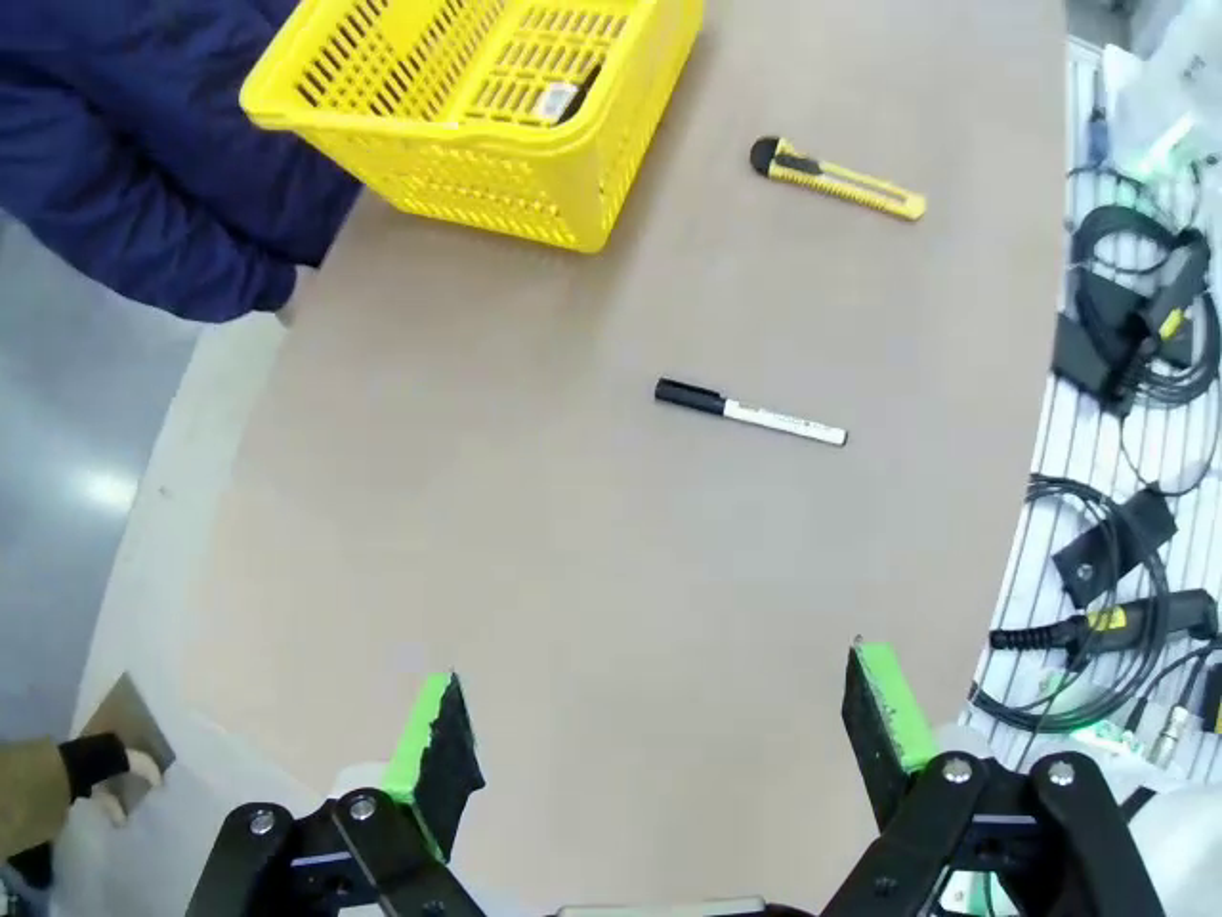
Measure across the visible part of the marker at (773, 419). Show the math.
Physical size ≈ 13.9 cm
Endpoints: (655, 387), (846, 439)
Apparent size = √((846 − 655)² + (439 − 387)²) = 198 px
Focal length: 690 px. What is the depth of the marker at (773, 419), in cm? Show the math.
Distance = focal length × physical size ÷ apparent size = 690 × 13.9 ÷ 198 = 48.4 cm
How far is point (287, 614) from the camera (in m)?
0.496
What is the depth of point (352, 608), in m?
0.489
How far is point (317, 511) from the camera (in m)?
0.509
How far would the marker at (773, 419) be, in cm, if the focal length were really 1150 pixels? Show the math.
Distance = focal length × physical size ÷ apparent size = 1150 × 13.9 ÷ 198 = 80.7 cm
